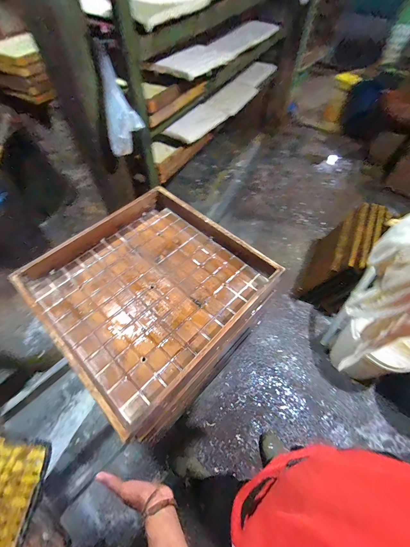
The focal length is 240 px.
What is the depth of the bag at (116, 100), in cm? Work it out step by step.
Edges: (101, 40), (119, 157)
Physical size ≈ 52.8 cm
Size in pixels = √((119 − 101)² + (157 − 40)²) = 118 px
Depth = focal length × physical size ÷ size in pixels = 240 × 52.8 ÷ 118 = 107.4 cm
